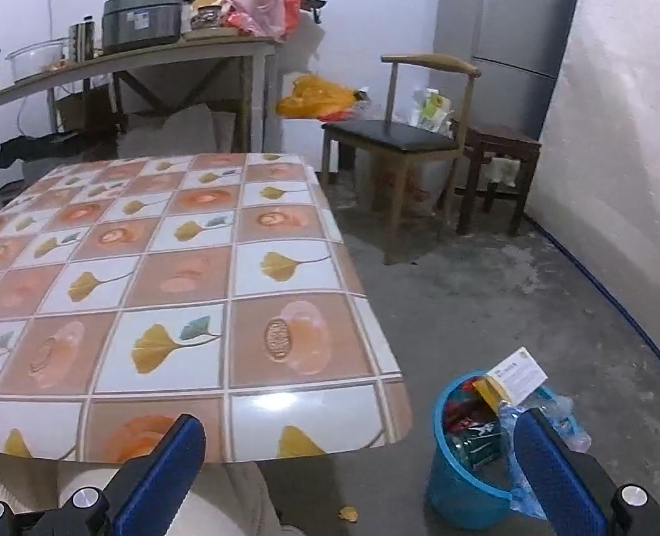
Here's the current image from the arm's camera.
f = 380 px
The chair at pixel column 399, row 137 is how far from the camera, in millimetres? Approximately 1233 mm.
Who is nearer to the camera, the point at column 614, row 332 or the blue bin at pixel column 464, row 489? The blue bin at pixel column 464, row 489.
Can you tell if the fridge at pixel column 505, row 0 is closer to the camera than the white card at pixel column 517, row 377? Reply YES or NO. NO
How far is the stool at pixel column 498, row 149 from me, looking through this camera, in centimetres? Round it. About 135 cm.
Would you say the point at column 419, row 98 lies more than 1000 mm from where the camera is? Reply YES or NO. YES
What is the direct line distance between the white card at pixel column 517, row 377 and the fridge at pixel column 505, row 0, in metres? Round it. I'd say 1.85 m.
